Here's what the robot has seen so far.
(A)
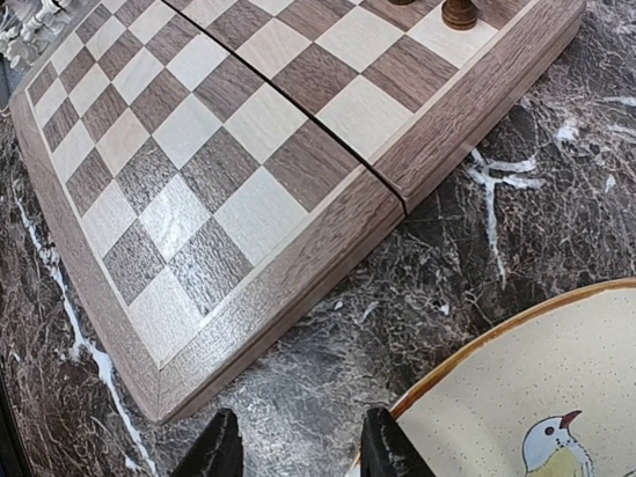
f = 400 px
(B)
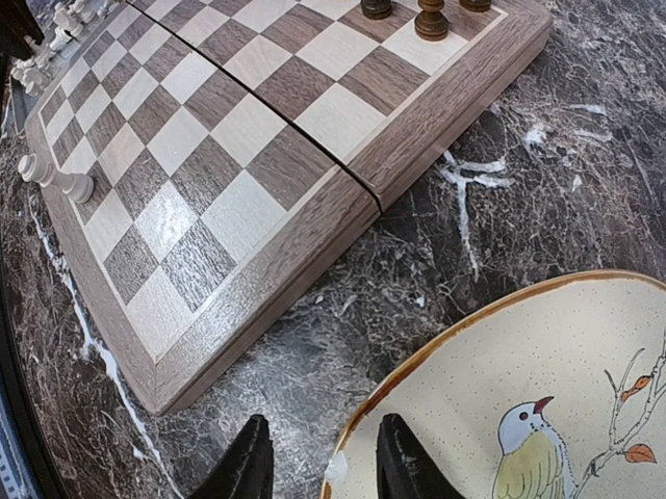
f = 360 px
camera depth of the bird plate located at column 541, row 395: 12cm
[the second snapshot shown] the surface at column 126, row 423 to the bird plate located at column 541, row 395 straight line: 22cm
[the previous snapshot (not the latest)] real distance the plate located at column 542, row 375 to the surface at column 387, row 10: 17cm
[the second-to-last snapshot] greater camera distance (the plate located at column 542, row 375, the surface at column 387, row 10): The surface at column 387, row 10
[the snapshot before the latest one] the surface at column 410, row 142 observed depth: 15cm
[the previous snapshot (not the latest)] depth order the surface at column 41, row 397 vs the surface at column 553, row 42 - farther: The surface at column 41, row 397
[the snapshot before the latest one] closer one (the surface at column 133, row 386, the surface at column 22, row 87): The surface at column 133, row 386
